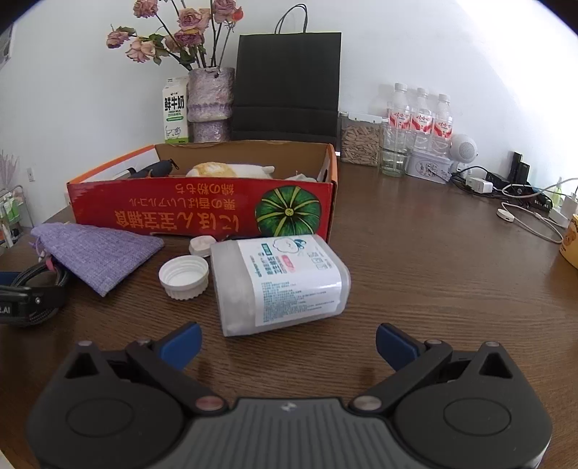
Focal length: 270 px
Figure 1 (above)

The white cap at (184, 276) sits 19 centimeters from the camera.
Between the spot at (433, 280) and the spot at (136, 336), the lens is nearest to the spot at (136, 336).
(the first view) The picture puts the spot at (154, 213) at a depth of 25 centimeters.
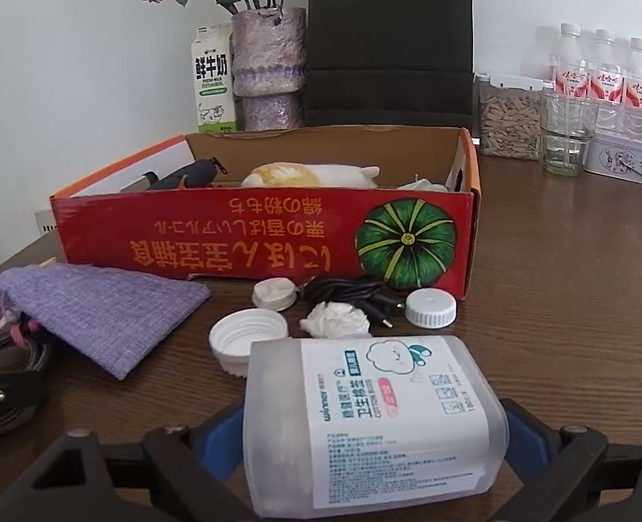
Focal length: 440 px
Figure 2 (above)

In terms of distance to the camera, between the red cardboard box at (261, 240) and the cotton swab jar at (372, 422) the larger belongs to the red cardboard box.
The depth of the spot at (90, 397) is 21 centimeters.
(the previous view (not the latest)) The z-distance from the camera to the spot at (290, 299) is 15 centimeters.
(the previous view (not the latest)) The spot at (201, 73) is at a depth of 56 centimeters.
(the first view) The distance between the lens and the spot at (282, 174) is 45 centimeters.
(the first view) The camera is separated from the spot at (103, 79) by 70 centimeters.
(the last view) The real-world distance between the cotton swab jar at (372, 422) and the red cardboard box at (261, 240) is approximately 18 centimeters.
